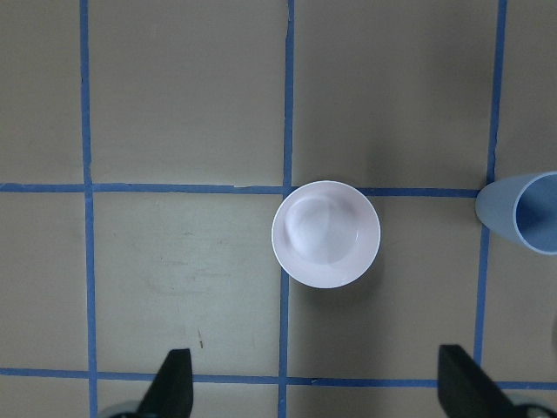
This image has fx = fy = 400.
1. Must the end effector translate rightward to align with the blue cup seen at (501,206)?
Yep.
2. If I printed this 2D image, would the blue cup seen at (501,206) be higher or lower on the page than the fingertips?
The blue cup seen at (501,206) is higher in the 2D image.
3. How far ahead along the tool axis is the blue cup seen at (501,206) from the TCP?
About 25.1cm along the axis.
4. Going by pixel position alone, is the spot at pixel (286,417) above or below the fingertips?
The spot at pixel (286,417) appears below the fingertips in the image.
